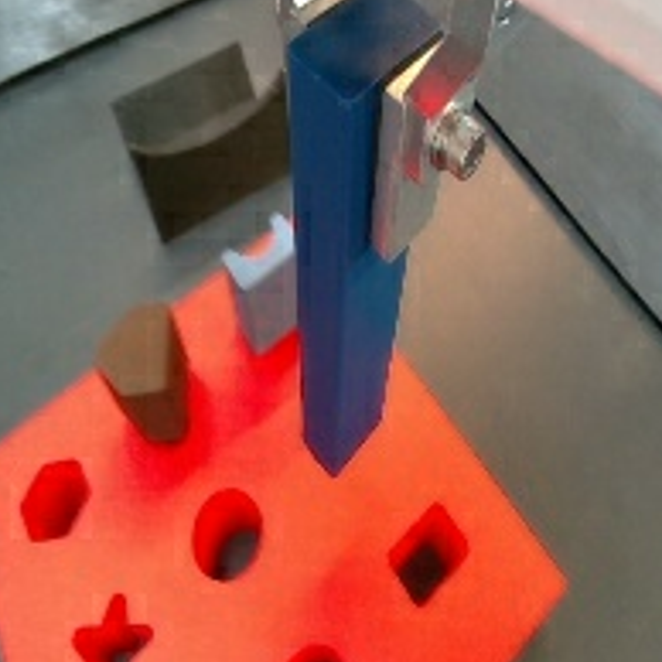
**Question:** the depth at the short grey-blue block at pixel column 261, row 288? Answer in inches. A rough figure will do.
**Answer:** 11 in

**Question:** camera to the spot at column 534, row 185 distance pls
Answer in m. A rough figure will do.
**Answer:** 0.44 m

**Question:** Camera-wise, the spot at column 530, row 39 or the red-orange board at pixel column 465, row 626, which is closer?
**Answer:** the red-orange board at pixel column 465, row 626

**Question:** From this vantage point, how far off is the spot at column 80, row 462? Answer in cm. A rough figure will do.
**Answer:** 30 cm

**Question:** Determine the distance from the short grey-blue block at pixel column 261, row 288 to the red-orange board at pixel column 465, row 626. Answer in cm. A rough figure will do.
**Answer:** 16 cm

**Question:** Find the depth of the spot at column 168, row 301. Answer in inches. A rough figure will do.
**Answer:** 16 in

